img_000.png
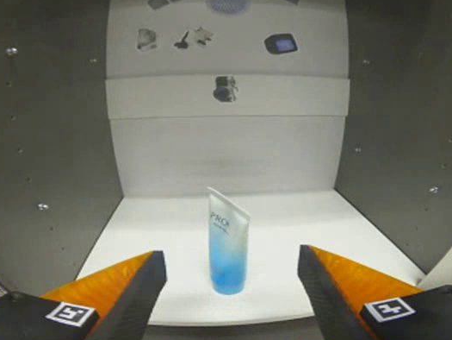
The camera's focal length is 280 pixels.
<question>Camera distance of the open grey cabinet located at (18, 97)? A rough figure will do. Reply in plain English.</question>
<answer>Somewhere near 7 in.</answer>
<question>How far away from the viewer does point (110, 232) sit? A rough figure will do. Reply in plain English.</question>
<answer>Close to 14 in.</answer>
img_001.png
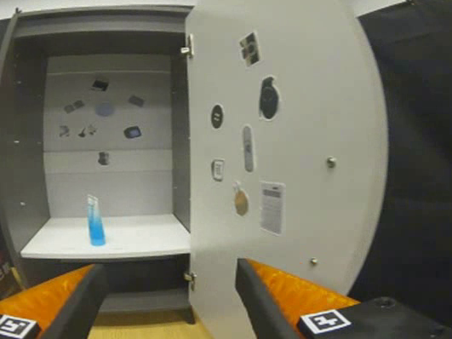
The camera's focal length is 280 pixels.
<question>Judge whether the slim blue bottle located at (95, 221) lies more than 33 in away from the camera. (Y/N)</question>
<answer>N</answer>
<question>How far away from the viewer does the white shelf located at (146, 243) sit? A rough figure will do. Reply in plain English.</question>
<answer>Depth: 22 in.</answer>
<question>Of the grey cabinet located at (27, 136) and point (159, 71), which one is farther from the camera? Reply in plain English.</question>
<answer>Point (159, 71), I'd say.</answer>
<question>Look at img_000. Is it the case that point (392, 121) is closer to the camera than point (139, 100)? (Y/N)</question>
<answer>Y</answer>
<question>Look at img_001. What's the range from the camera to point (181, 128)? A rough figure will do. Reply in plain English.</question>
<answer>I'd say 27 in.</answer>
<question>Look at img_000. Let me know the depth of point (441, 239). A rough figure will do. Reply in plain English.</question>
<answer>Close to 8 in.</answer>
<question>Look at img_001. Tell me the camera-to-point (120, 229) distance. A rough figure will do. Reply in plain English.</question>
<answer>It's about 25 in away.</answer>
